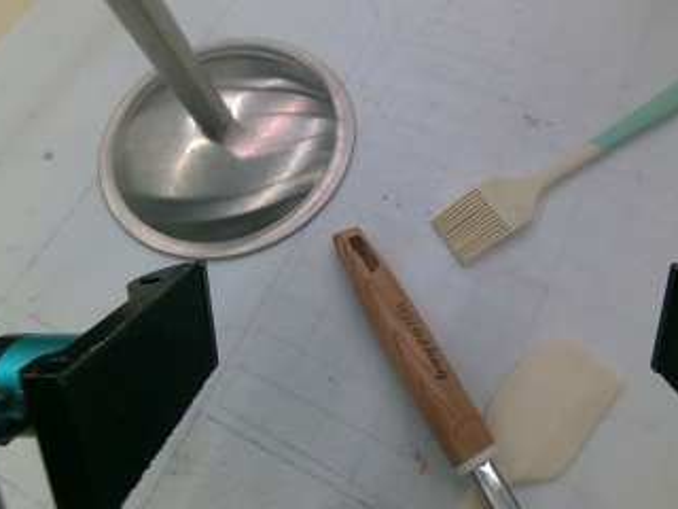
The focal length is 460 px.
Please tell me how long the wooden handle near [435, 387] is. Answer in mm. Leave out the unit. Answer: 118
